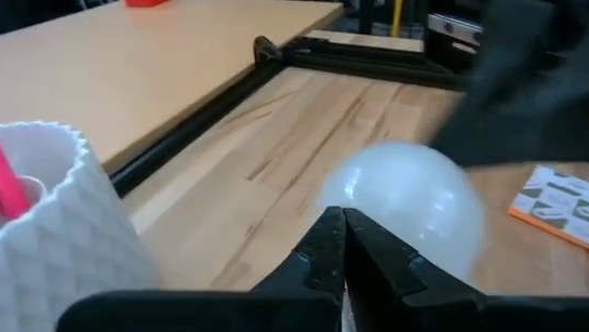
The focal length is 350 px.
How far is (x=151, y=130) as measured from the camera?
0.449 metres

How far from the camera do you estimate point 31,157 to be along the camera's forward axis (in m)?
0.218

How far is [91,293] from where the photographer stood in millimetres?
195

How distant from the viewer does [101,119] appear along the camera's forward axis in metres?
0.486

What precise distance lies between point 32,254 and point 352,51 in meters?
0.491

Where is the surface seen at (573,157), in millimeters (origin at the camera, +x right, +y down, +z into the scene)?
(115, -4, 141)

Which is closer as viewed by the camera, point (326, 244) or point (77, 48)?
point (326, 244)

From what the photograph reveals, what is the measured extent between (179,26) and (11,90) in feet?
1.212

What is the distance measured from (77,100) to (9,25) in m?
1.059

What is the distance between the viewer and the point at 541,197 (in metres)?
0.289

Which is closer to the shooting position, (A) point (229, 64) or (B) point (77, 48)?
(A) point (229, 64)

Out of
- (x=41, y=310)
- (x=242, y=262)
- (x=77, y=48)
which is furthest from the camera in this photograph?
(x=77, y=48)

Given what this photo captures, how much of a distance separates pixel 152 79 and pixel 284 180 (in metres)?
0.365

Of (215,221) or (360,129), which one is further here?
(360,129)

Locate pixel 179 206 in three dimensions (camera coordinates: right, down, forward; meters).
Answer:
(-0.106, 0.037, 0.328)

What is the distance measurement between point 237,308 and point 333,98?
0.450m

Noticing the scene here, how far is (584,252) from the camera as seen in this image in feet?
0.824

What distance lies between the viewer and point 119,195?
342mm

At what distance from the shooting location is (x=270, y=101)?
0.477 metres

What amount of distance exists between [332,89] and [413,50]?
0.187 metres

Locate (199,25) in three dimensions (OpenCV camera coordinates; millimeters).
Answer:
(-223, -330, 821)

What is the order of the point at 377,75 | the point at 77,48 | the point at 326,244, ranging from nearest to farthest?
the point at 326,244, the point at 377,75, the point at 77,48

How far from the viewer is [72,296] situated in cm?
18.5
